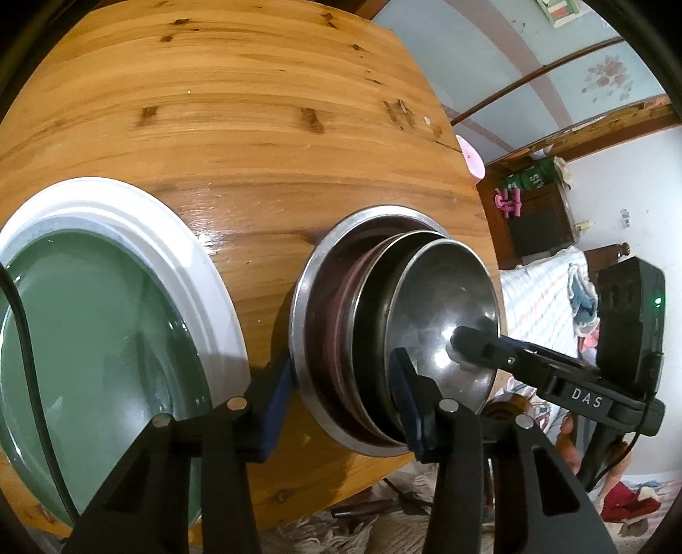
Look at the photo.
How long would a straight line from the surface at <227, 311> to the surface at <325, 460> be (inches)?
Answer:
roughly 5.0 inches
Pick the nearer of the surface at <508, 390> and the surface at <227, 311>.
Answer:
the surface at <227, 311>
How much extra distance from the camera does the surface at <448, 176> have compared with the surface at <371, 357> (inches)?
Answer:
roughly 6.7 inches
Compute the depth of the surface at <240, 352> in camera coordinates. Use inches.
Answer:
roughly 5.1 inches
depth from camera for the surface at <392, 412>
Use inches.
Answer:
roughly 4.1 inches
